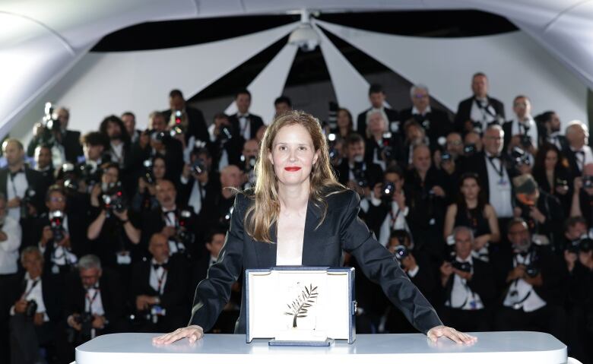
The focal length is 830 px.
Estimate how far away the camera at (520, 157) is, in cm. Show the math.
Endpoints: (510, 156), (530, 156)
Physical span ≈ 15.2 cm
Apparent span = 530 − 510 = 20 px
Distance = focal length × physical span ÷ apparent span = 830 × 15.2 ÷ 20 = 630.8 cm
